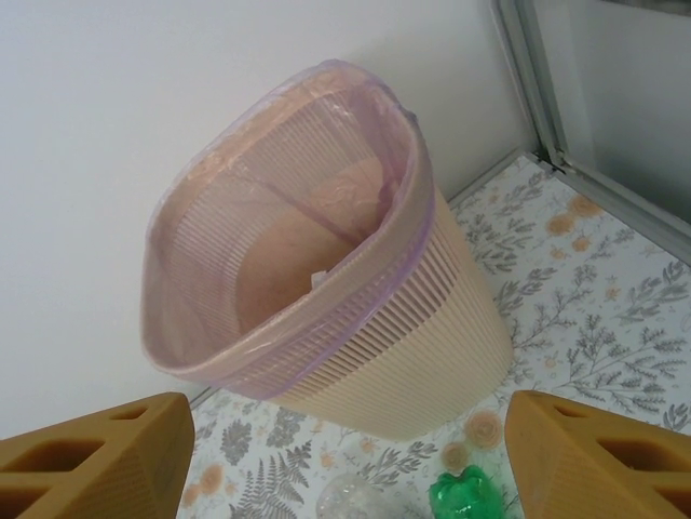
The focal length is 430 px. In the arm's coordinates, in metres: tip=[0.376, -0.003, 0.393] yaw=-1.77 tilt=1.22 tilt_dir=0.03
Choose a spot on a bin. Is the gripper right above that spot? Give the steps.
Bin: at (432, 325)
Where the gripper would land: below the image
Error right in the image ~ -0.043 m
Error up in the image ~ 0.128 m
Image right, in the arm's axes = (cos(yaw), sin(yaw)) = (cos(-1.77), sin(-1.77)) = (-0.198, -0.980)
Image up, in the arm's axes = (-sin(yaw), cos(yaw)) = (0.980, -0.198)
Move = error right * image right + error up * image up = -0.043 * (-0.198, -0.980) + 0.128 * (0.980, -0.198) = (0.134, 0.017) m
New position = tip + move = (0.376, -0.003) + (0.134, 0.017) = (0.510, 0.014) m
Distance to move = sqrt(0.134**2 + 0.017**2) = 0.135 m
Lined up (within 0.02 m)? 0.135 >= 0.02, so no
